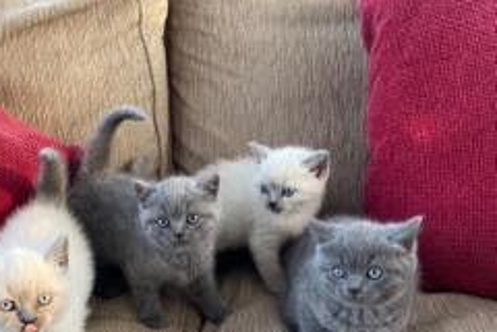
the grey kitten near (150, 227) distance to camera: 89.0 cm.
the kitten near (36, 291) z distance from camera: 77.3 cm.
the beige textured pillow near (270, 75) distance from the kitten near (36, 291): 34.3 cm.
